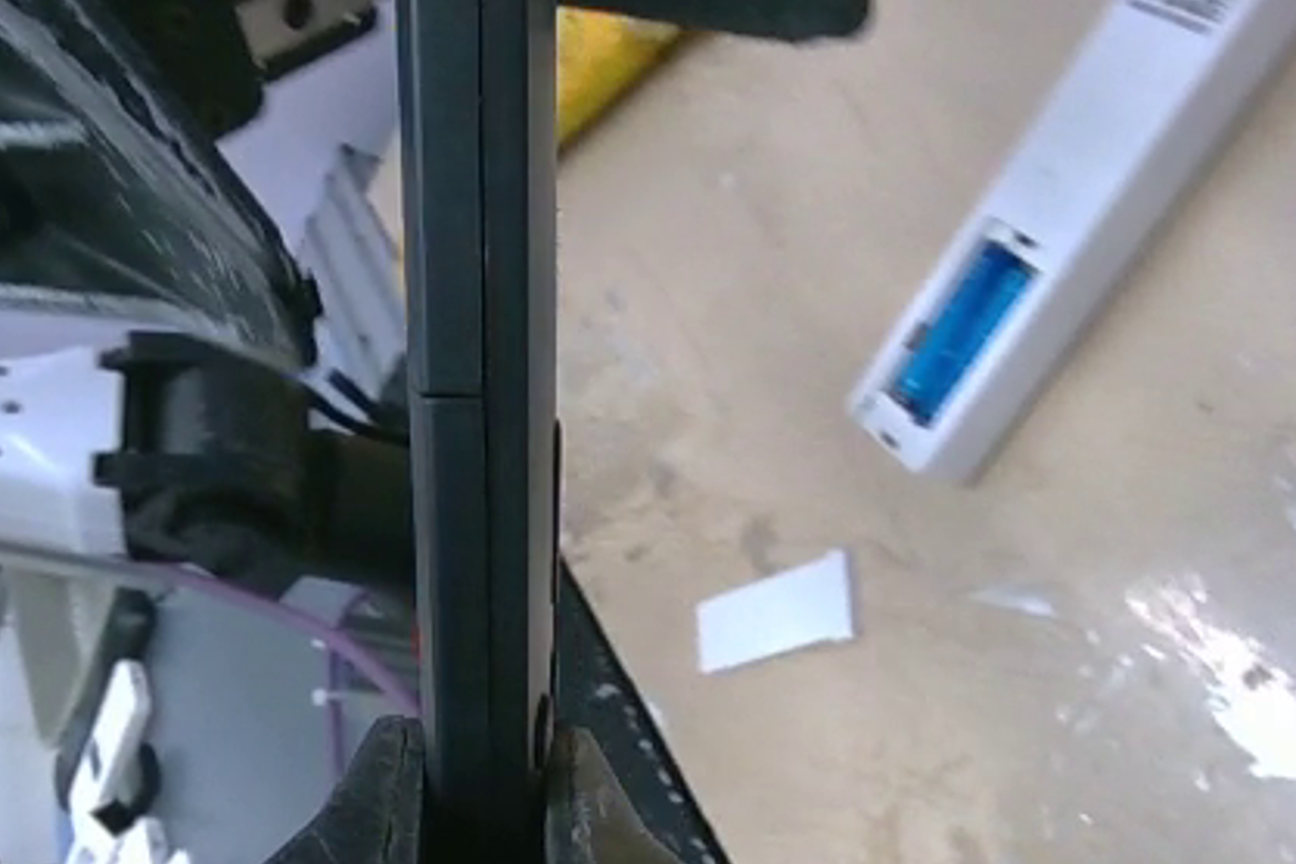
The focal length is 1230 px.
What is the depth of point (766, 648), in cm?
36.7
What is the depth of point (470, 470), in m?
0.10
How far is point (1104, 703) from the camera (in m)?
0.28
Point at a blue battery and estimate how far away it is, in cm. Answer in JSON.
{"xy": [999, 275], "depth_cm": 29.8}
